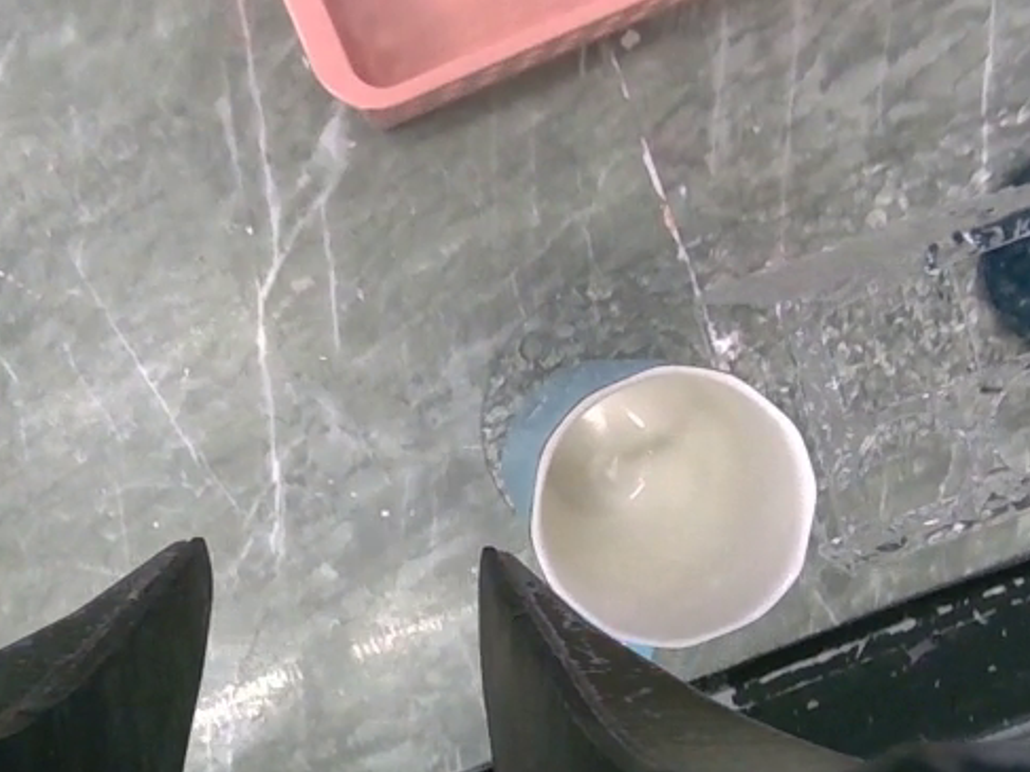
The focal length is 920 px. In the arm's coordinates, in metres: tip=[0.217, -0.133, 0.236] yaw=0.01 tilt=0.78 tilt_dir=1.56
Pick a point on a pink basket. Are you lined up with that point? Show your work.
Pink basket: at (430, 20)
Going straight down, the gripper lands at: (352, 443)
Gap right in the picture ≈ 0.028 m
Gap up in the picture ≈ 0.165 m
Picture right, in the arm's axes = (cos(yaw), sin(yaw)) = (cos(0.01), sin(0.01)) = (1.000, 0.010)
Picture up, in the arm's axes = (-sin(yaw), cos(yaw)) = (-0.010, 1.000)
Move = gap right × picture right + gap up × picture up = 0.028 × (1.000, 0.010) + 0.165 × (-0.010, 1.000) = (0.026, 0.165) m
Goal = tip + move = (0.217, -0.133) + (0.026, 0.165) = (0.243, 0.032) m
Length of the move = √(0.026² + 0.165²) = 0.167 m
Lined up (within 0.02 m)? 0.167 ≥ 0.02, so no
